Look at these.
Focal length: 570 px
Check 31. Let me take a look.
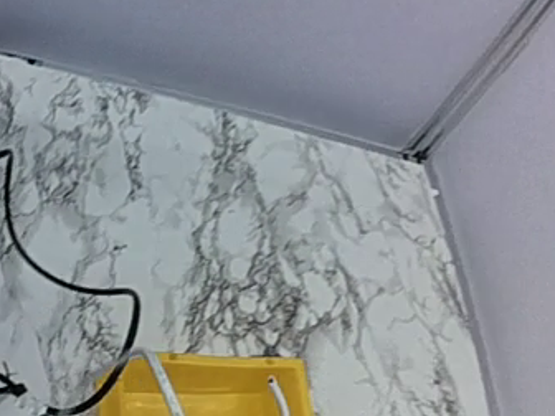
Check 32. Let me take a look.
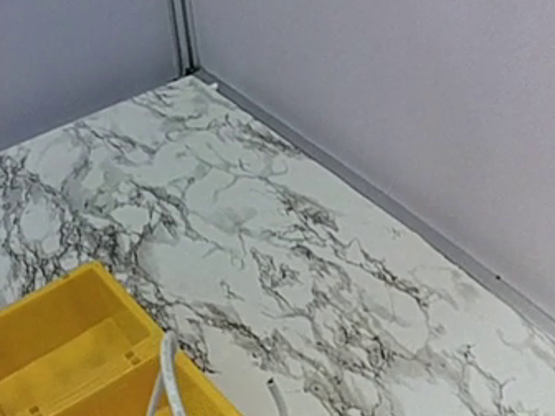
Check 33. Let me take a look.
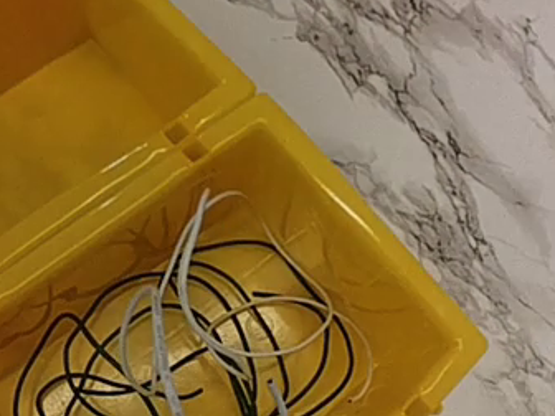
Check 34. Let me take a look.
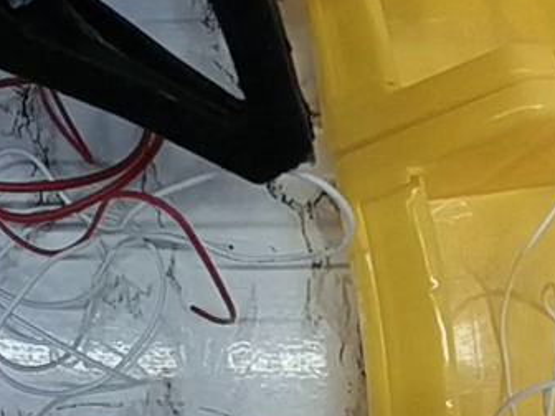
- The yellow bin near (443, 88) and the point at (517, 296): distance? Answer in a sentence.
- Taking depth into account, the yellow bin near (443, 88) and the point at (517, 296) are 3.7 inches apart.
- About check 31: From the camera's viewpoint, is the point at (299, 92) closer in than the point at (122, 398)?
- No
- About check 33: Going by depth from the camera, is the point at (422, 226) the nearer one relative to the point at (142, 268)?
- No
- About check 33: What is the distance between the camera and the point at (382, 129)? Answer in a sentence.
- The distance from the camera to the point at (382, 129) comes out to 11.6 inches.
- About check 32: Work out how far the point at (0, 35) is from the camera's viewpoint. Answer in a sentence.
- Looking through the camera, the point at (0, 35) is about 30.1 inches away.
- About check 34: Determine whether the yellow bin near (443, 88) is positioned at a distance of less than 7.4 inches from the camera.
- Yes
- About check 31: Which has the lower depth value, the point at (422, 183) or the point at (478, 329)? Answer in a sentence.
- Of the point at (478, 329) and the point at (422, 183), the one nearer the lens is the point at (478, 329).
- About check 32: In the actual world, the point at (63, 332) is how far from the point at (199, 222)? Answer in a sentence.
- The point at (63, 332) and the point at (199, 222) are 8.5 inches apart.
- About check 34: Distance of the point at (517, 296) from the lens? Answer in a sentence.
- The depth at the point at (517, 296) is 7.9 inches.
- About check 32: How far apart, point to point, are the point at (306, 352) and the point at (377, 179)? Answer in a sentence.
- As the crow flies, the point at (306, 352) to the point at (377, 179) is 10.5 inches.
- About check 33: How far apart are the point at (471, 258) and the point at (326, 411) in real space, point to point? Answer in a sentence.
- The Euclidean distance from the point at (471, 258) to the point at (326, 411) measures 4.2 inches.
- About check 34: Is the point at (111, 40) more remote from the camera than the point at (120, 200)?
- No
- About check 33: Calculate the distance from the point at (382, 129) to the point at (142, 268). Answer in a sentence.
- distance from the point at (382, 129) to the point at (142, 268) is roughly 5.6 inches
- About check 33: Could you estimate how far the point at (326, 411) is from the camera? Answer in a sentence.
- Measured from the camera, the point at (326, 411) is 9.2 inches away.
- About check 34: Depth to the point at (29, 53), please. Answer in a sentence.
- The distance from the camera to the point at (29, 53) comes out to 3.8 inches.
